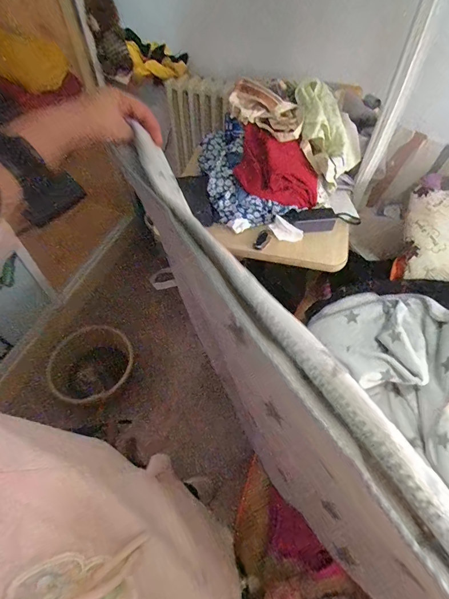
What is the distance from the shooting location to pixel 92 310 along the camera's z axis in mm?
503

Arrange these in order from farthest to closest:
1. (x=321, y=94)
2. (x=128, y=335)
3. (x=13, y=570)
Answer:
(x=321, y=94) → (x=128, y=335) → (x=13, y=570)

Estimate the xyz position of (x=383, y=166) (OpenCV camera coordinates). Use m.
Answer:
(0.510, -0.425, 1.057)

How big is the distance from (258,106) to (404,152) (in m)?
0.648

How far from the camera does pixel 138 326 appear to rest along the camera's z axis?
0.553 meters

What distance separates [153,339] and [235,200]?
555mm

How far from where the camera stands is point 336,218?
38.53 inches

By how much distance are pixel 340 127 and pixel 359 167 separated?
14.7cm

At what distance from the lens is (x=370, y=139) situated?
1006 mm

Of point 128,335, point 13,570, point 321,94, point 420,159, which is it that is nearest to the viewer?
point 13,570

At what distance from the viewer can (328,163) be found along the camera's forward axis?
3.227ft

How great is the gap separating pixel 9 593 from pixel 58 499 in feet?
0.169

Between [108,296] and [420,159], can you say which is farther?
[420,159]

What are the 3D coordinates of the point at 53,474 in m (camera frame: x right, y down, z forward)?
(-0.119, 0.121, 0.229)

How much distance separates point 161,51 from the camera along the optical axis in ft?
4.236

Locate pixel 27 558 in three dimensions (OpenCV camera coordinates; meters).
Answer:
(-0.118, 0.154, 0.197)

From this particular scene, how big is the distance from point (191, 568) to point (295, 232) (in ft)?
2.762

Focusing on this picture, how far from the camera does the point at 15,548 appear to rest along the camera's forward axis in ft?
0.644

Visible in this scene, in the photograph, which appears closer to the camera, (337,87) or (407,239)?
(407,239)

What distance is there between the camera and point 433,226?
0.933m

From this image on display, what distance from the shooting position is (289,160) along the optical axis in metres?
0.990

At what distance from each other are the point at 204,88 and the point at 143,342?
116.8 centimetres

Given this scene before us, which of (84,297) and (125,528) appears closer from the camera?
(125,528)
